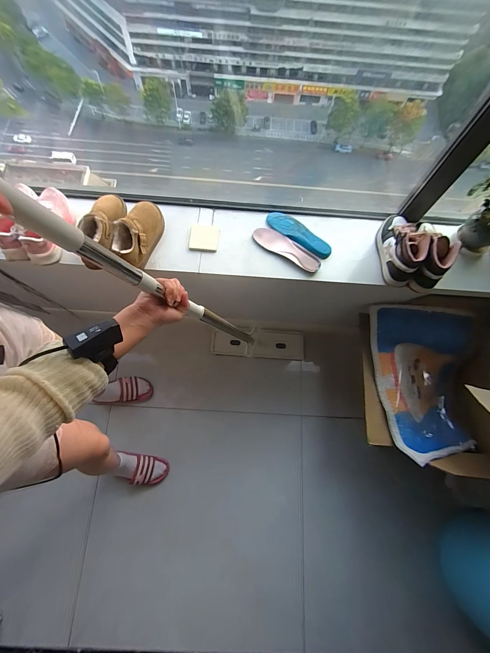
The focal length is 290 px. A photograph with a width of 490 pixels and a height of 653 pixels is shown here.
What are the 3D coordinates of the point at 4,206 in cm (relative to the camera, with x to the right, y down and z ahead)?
(-19.2, -9.5, 23.0)

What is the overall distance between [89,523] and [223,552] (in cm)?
68.5

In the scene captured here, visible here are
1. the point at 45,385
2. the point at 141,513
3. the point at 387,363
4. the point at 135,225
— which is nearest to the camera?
the point at 45,385

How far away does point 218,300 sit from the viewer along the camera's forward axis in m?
1.207

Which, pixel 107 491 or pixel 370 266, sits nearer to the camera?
pixel 370 266

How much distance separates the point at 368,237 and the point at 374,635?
139.5 cm

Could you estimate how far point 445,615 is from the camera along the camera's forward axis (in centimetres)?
94.8

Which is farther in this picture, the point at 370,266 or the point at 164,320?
the point at 370,266

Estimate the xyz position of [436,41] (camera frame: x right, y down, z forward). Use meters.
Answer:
(0.399, -0.594, 0.639)

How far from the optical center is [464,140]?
2.598 ft

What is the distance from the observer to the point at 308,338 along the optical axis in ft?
4.351

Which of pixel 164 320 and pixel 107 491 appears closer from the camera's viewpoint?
pixel 164 320

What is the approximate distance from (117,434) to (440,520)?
1.328 meters

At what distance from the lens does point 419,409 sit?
1054 mm

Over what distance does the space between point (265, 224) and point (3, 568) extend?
5.800 feet

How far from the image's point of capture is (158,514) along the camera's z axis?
4.588 feet

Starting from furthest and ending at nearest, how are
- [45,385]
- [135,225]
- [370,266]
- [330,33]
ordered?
[370,266], [135,225], [330,33], [45,385]

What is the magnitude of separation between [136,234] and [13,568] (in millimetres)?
1507

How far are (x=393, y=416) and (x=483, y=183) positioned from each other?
0.736m

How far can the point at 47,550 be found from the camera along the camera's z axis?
4.032 feet

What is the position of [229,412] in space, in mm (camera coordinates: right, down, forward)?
(-68, 371, 1199)

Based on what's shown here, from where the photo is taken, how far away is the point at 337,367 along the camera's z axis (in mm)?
1273

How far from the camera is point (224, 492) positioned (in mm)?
1442
